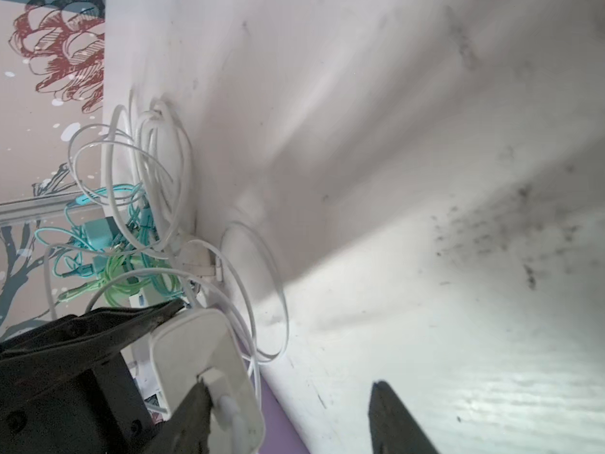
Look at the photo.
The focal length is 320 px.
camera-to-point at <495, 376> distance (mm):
116
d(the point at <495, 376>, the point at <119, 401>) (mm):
177
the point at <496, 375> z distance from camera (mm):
116
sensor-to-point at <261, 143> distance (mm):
196
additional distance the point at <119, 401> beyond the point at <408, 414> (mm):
91
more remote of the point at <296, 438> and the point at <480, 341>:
point at <296, 438>
